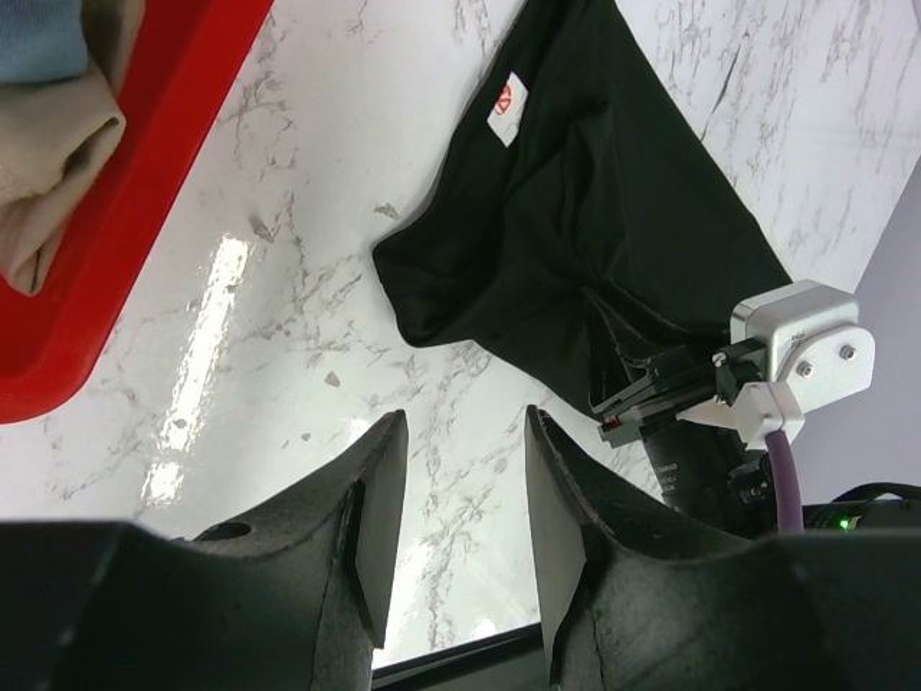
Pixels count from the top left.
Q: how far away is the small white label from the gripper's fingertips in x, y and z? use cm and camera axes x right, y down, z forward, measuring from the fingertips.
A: 2.3, -14.5, 15.5
